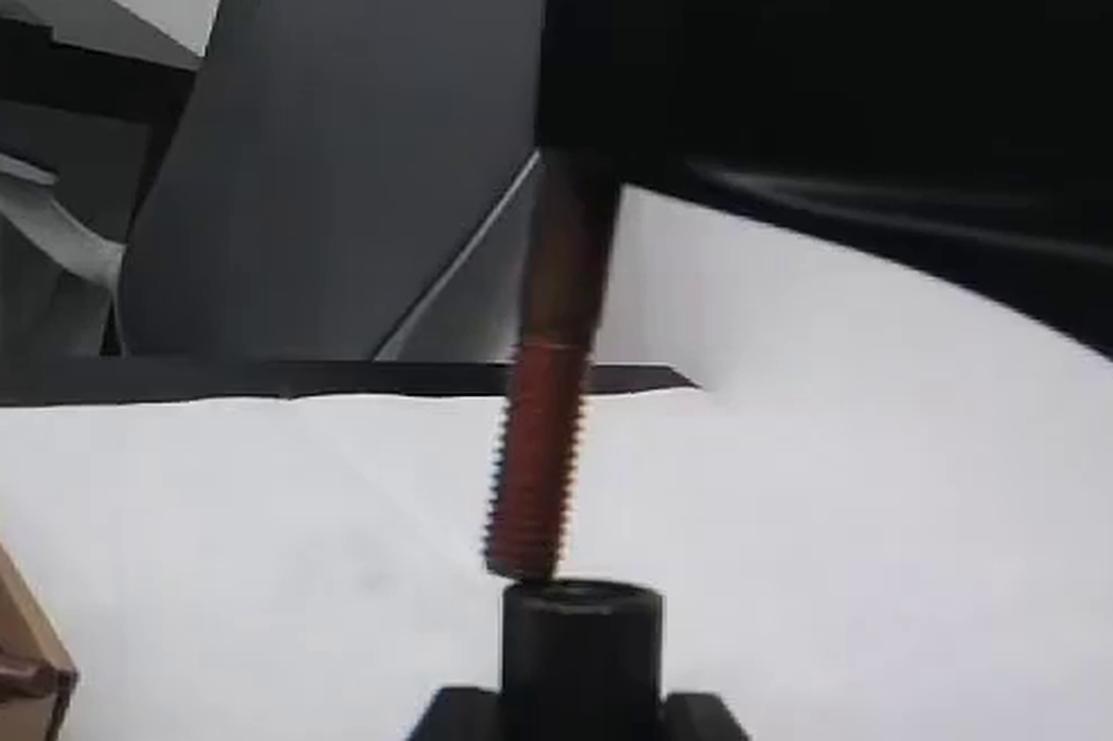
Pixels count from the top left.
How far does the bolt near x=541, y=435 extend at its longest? 4.2 cm.
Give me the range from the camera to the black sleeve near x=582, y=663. 10.7 cm.
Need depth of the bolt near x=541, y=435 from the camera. 11.6 cm.
